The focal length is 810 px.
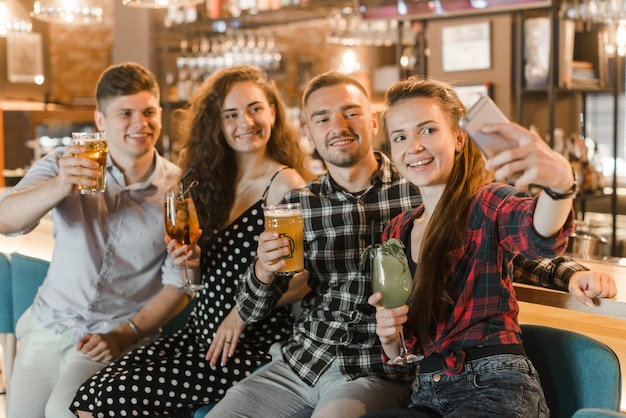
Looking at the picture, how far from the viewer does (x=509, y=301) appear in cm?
194

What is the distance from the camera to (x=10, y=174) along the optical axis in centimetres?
747

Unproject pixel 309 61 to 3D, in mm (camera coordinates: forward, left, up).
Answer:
(10320, 45, 1884)

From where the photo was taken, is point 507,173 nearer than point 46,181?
Yes

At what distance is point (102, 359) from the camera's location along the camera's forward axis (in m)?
2.78

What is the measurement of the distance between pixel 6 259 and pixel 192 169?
117 cm

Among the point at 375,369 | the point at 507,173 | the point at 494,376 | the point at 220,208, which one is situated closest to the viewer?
the point at 507,173

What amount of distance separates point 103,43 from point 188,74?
3.52 meters

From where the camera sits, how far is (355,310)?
2342mm

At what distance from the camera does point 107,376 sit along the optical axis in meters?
2.55

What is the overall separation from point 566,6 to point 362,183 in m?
3.34

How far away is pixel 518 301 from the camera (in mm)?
2287

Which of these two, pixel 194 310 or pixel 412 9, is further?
pixel 412 9

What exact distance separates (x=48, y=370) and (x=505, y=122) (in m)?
2.04

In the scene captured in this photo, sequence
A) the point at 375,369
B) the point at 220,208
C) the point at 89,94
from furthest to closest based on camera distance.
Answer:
1. the point at 89,94
2. the point at 220,208
3. the point at 375,369

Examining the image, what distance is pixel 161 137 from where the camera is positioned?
24.0 ft

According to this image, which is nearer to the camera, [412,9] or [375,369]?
[375,369]

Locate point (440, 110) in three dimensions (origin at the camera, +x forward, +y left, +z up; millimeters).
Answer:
(2080, -328, 254)

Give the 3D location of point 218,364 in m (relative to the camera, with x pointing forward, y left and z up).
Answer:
(2.60, 0.30, -0.50)

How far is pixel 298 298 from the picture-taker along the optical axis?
2.59m

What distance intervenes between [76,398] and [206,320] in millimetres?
479

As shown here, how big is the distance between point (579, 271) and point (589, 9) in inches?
132

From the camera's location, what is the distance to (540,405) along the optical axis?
1852 mm
